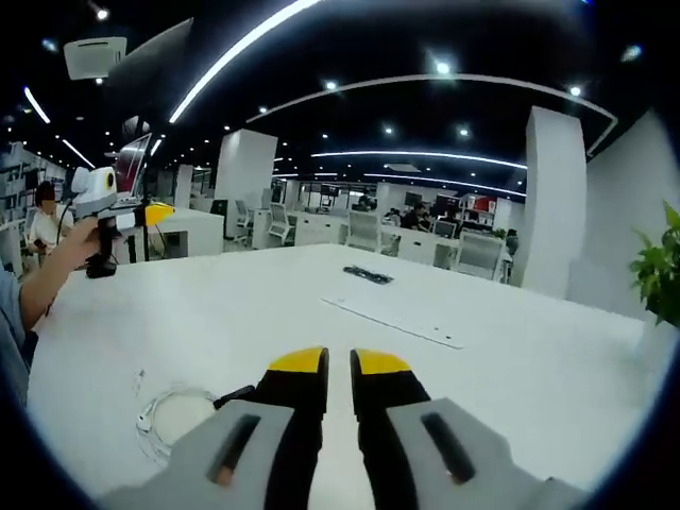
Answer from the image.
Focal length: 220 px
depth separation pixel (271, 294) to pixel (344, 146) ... 4.24 m
